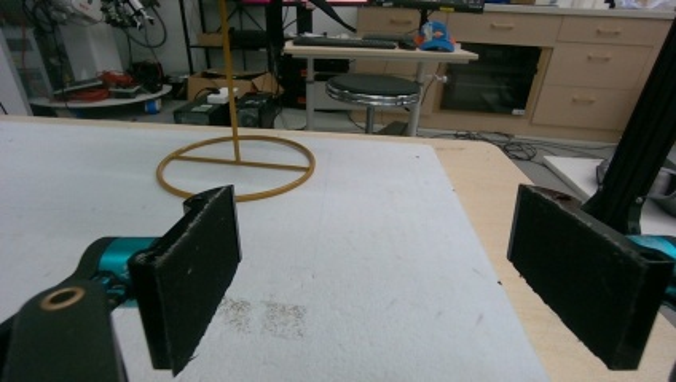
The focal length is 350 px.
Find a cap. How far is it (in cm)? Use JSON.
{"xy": [432, 40], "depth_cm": 147.0}
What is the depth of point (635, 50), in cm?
214.4
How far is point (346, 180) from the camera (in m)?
0.346
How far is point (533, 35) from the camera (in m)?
2.221
